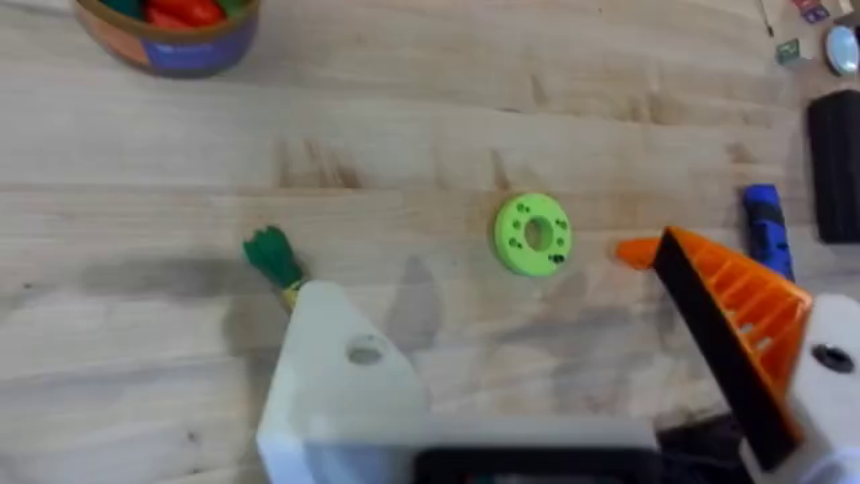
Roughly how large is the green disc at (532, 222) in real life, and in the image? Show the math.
Real size ≈ 8.8 cm
Opposite edges: (532, 194), (532, 276)
Apparent size = 276 - 194 = 82 px
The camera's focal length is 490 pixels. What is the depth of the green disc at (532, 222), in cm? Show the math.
Distance from the camera = focal length · real size / apparent size = 490 · 8.8 / 82 = 52.6 cm
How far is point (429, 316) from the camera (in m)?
0.479
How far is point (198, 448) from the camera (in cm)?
37.7
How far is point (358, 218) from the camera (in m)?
0.465
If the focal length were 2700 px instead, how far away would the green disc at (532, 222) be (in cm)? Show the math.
Distance from the camera = focal length · real size / apparent size = 2700 · 8.8 / 82 = 289.8 cm
